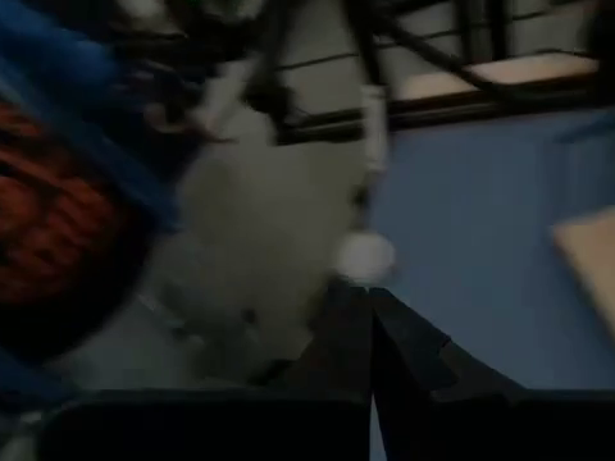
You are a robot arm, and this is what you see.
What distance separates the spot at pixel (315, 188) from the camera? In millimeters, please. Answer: 2141mm
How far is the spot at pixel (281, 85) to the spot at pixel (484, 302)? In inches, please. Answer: 23.5in
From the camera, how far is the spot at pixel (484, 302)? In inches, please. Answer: 20.1in
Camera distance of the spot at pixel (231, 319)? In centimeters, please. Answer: 137.9cm
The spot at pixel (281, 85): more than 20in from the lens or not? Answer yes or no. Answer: Yes
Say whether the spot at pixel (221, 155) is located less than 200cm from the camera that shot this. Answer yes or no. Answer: No
